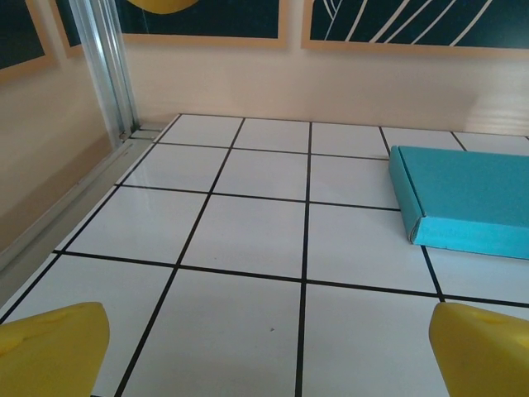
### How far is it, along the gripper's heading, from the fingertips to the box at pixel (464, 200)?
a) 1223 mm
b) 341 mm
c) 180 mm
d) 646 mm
c) 180 mm

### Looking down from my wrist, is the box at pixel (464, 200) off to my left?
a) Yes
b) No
b) No

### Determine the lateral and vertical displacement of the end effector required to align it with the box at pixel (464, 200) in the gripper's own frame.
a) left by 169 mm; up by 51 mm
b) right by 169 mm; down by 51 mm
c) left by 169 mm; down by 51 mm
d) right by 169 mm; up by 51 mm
b) right by 169 mm; down by 51 mm

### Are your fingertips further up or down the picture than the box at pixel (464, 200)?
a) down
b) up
a) down

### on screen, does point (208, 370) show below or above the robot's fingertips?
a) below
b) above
a) below

